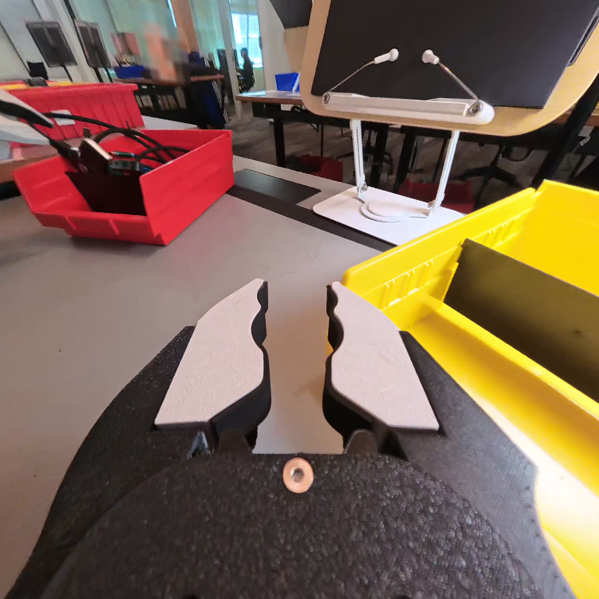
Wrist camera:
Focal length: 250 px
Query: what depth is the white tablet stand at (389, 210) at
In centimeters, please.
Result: ~43 centimeters
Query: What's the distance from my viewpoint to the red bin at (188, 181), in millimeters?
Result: ~401 millimeters
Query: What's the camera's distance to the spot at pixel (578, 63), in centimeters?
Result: ~22 centimeters
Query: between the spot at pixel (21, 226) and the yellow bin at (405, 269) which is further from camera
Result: the spot at pixel (21, 226)
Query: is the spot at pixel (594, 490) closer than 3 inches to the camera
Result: no
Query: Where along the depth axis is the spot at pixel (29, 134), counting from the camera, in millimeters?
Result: ~301 millimeters
